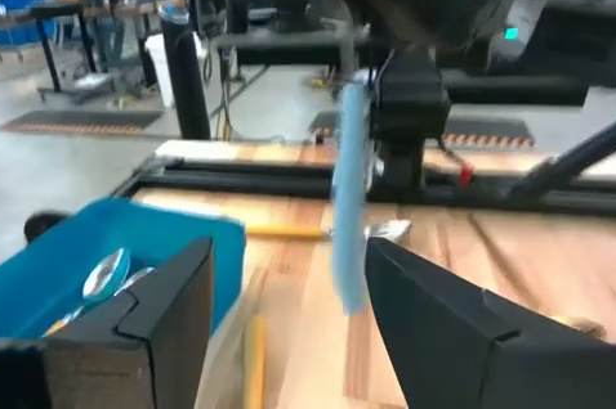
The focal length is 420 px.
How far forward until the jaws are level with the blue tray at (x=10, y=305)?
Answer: 21.3 cm
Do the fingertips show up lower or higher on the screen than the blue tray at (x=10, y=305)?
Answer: Higher
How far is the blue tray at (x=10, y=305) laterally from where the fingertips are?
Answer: Left by 22.8 cm
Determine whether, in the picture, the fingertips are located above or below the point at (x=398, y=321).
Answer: Above
